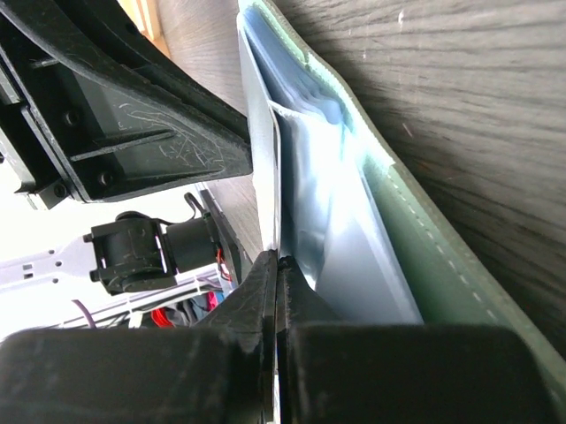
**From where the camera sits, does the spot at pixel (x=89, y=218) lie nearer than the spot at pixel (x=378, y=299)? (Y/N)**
N

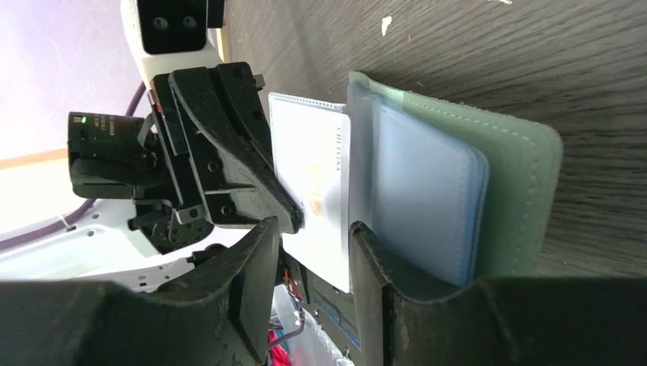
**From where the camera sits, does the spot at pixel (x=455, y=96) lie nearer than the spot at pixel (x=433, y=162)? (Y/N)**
N

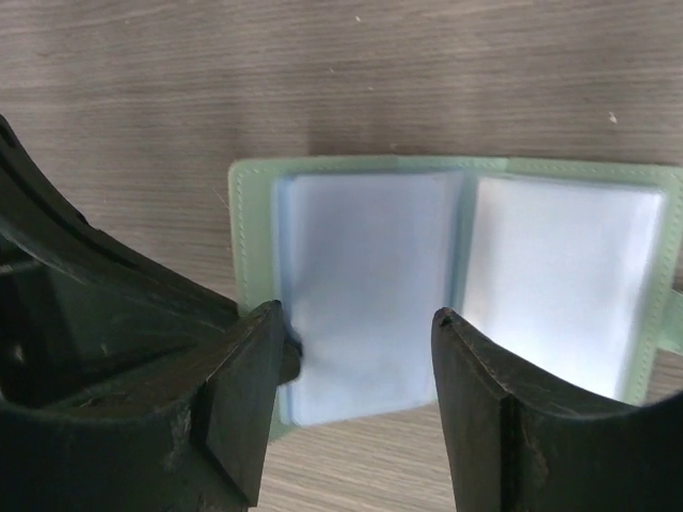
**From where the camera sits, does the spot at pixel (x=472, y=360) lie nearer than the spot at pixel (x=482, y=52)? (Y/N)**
Y

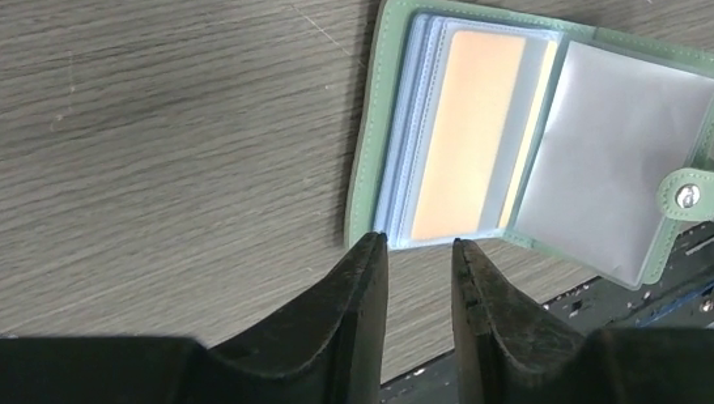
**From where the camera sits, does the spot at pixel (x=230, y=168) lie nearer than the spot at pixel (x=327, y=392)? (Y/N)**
N

